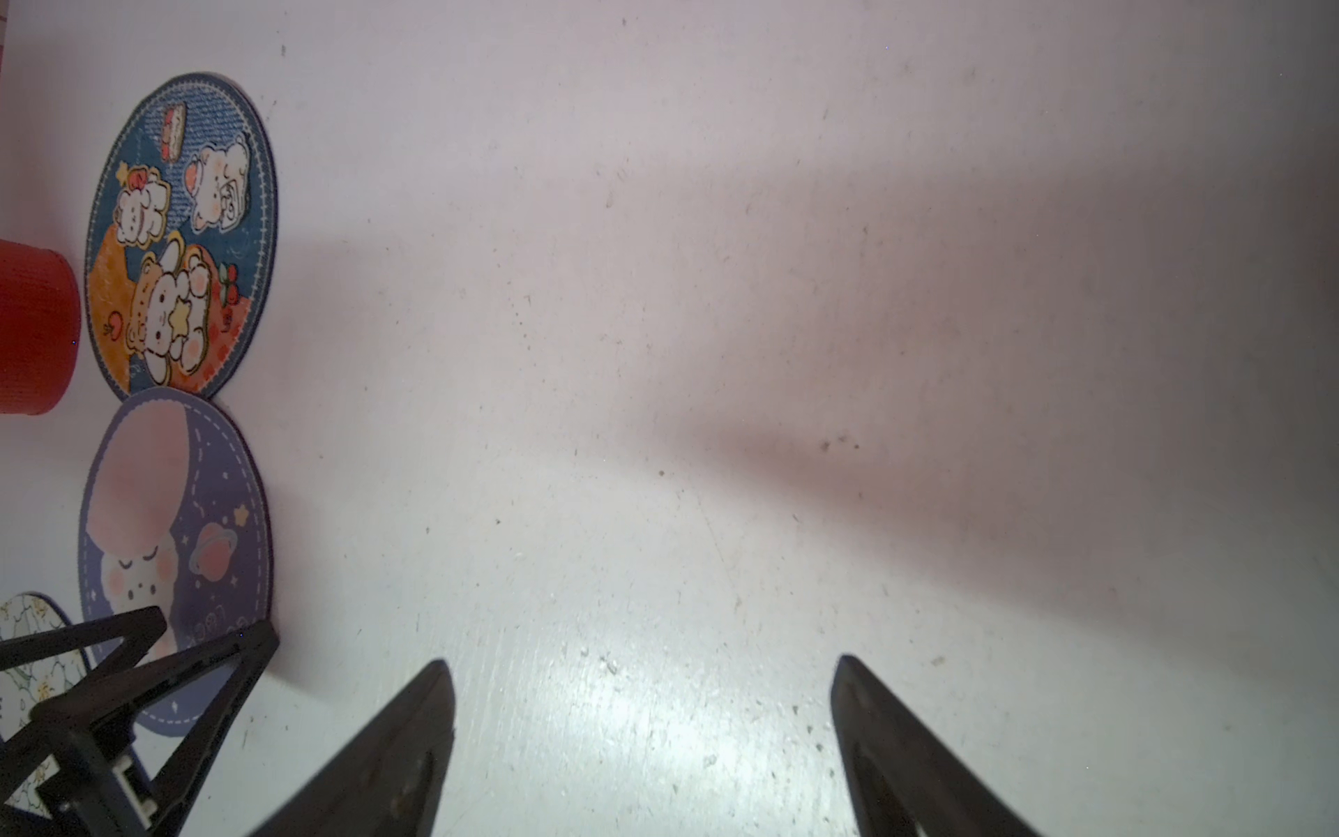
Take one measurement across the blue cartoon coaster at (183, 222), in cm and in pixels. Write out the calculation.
Physical span ≈ 16.9 cm
Opposite edges: (170, 385), (193, 74)
Span in the image = √((193 - 170)² + (385 - 74)²) = 312 px
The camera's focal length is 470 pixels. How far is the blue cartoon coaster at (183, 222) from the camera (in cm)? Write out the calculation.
Distance = focal length × physical span / span in the image = 470 × 16.9 / 312 = 25.5 cm
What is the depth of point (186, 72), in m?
0.28
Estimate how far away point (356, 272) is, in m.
0.22
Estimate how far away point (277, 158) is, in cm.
24.2
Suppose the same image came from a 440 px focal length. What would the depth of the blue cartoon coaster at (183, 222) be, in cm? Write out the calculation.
Distance = focal length × physical span / span in the image = 440 × 16.9 / 312 = 23.8 cm
